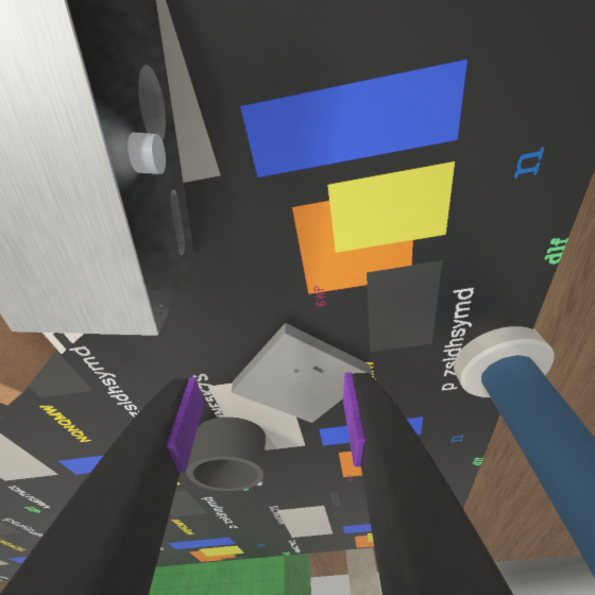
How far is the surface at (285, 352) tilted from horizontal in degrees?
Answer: 0 deg
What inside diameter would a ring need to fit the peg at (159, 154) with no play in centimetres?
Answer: 1.7 cm
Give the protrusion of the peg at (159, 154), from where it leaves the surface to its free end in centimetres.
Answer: 1.0 cm
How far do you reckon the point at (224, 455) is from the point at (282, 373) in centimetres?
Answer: 12.3 cm
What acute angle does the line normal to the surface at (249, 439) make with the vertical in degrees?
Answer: 90 deg
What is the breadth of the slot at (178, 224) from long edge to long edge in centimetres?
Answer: 1.5 cm
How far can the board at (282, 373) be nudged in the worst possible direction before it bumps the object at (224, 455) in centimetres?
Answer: 5.7 cm
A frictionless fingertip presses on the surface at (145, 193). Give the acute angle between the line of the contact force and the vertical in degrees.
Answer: 90 deg
